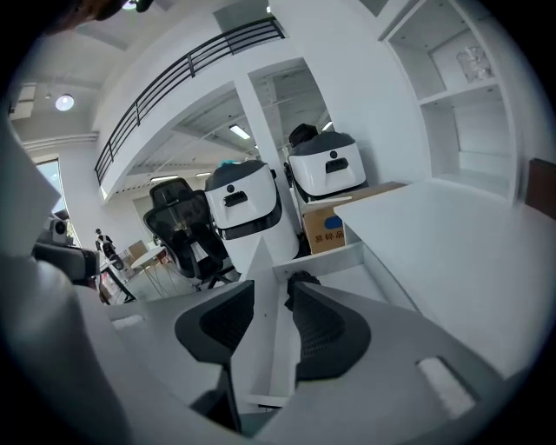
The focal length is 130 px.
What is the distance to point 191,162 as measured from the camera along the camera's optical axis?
4.014m

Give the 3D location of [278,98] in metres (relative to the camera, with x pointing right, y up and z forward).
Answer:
(0.037, 2.456, 2.068)

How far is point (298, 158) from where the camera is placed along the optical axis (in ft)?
2.888

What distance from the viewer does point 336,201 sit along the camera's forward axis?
63.2cm

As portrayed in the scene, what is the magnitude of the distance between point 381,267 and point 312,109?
14.767ft

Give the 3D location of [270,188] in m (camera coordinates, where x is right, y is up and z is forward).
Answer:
(-0.043, 0.233, 0.915)

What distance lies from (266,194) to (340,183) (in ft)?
1.690

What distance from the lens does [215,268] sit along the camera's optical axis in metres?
1.074

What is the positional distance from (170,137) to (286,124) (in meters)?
3.453

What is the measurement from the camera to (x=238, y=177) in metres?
0.810

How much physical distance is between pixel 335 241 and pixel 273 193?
53.2cm

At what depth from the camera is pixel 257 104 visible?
1289 millimetres

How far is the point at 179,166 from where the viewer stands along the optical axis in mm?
3703

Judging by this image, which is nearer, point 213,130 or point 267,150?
point 267,150

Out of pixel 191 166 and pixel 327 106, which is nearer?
pixel 327 106

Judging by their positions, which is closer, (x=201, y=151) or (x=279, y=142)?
(x=201, y=151)

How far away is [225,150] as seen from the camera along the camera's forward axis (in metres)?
4.188

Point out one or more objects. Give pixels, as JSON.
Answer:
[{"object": "umbrella", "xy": [301, 281]}]
